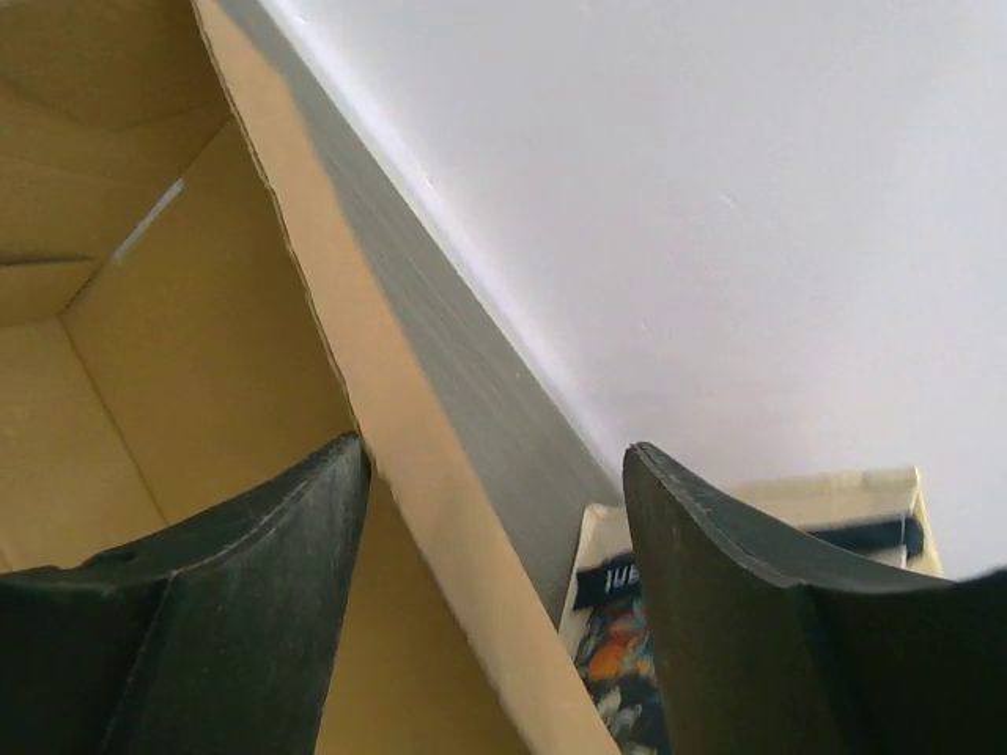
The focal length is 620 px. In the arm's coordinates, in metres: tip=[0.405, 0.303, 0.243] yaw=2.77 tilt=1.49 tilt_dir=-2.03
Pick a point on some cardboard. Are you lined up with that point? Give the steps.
Cardboard: at (169, 373)
Where the gripper would land if it went straight down: (424, 480)
Offset right in the picture ≈ -0.038 m
Offset up in the picture ≈ 0.075 m
Picture right, in the arm's axes = (cos(yaw), sin(yaw)) = (cos(2.77), sin(2.77)) = (-0.932, 0.363)
Picture up, in the arm's axes = (-sin(yaw), cos(yaw)) = (-0.363, -0.932)
Move = offset right * picture right + offset up * picture up = -0.038 * (-0.932, 0.363) + 0.075 * (-0.363, -0.932) = (0.008, -0.084) m
Target = tip + move = (0.405, 0.303) + (0.008, -0.084) = (0.413, 0.219) m
Distance to move = sqrt(0.008^2 + (-0.084)^2) = 0.084 m
Lined up (within 0.02 m)? 0.084 >= 0.02, so no
